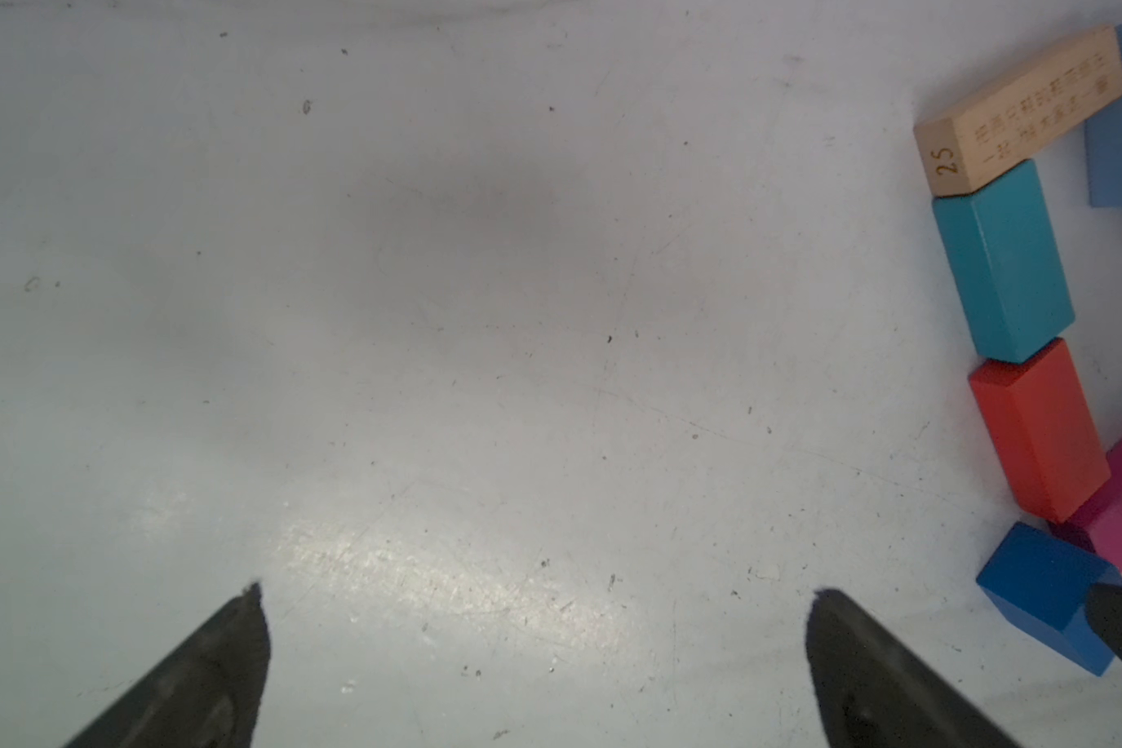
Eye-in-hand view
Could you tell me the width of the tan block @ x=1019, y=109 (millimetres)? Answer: 27
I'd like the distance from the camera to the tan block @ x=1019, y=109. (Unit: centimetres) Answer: 17.8
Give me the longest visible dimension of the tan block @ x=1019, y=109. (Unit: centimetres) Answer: 7.7
